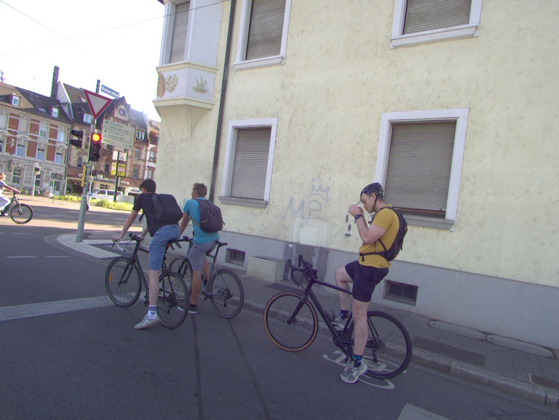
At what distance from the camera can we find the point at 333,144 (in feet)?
24.2

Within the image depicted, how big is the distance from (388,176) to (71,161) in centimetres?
6104

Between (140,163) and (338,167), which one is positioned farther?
(140,163)

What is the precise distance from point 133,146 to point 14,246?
4.25 metres

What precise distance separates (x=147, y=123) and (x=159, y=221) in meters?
70.9

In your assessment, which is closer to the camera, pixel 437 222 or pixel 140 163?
pixel 437 222

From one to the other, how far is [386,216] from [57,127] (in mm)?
62796

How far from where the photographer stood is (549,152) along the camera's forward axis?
5356 millimetres

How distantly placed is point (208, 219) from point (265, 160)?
150 inches

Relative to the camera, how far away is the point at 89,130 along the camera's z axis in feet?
191

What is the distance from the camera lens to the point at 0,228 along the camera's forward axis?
11.2m

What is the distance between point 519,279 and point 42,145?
2444 inches

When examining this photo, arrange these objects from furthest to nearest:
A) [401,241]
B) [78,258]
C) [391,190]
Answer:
[78,258] → [391,190] → [401,241]

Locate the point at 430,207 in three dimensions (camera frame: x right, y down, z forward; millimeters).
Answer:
(2813, -45, 6367)

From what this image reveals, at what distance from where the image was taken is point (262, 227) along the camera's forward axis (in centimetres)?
821

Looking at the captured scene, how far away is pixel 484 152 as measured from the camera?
582cm

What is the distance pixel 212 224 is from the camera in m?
4.98

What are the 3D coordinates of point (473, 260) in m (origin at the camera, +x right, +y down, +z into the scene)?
(3.32, 0.84, 5.79)

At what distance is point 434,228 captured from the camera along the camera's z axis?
608cm

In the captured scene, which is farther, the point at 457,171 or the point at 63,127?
the point at 63,127

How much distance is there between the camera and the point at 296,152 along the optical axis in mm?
7840

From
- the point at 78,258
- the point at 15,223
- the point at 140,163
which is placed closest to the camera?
the point at 78,258

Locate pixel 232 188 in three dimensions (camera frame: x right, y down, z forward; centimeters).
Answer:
(-122, -55, 900)
